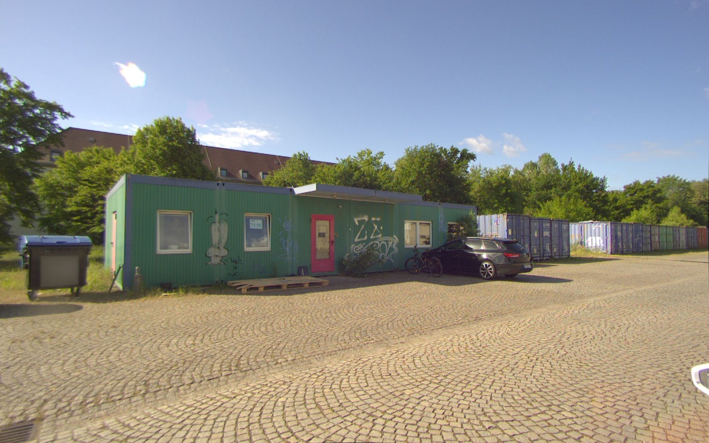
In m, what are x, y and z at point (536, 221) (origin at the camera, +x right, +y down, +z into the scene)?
(11.07, -0.15, 22.44)

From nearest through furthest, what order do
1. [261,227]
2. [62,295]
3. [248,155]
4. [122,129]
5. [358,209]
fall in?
[62,295] → [261,227] → [358,209] → [122,129] → [248,155]

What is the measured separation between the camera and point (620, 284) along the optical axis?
11205mm

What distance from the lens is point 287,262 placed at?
40.5 feet

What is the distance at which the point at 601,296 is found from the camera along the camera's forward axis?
8.73 meters

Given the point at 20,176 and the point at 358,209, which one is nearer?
the point at 358,209

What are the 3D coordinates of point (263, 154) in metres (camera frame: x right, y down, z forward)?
(-20.35, -14.41, 78.58)

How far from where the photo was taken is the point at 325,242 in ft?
49.1

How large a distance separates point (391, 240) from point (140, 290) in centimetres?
942

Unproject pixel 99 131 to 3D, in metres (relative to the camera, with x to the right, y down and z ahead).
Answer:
(-43.92, -15.06, 61.88)

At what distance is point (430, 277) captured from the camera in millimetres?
11921

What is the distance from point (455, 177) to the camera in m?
50.3

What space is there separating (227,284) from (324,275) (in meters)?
3.52

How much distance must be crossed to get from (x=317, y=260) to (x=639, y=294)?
30.6 ft

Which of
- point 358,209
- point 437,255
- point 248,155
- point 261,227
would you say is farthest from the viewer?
point 248,155

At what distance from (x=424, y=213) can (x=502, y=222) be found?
6213mm

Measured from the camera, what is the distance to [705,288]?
976cm

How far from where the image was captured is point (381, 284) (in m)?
10.3

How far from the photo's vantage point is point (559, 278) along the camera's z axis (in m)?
12.1

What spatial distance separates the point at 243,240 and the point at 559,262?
15.2 m

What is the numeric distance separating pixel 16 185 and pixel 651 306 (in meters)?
36.5

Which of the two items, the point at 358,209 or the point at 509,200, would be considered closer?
the point at 358,209

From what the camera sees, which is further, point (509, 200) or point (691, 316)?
point (509, 200)
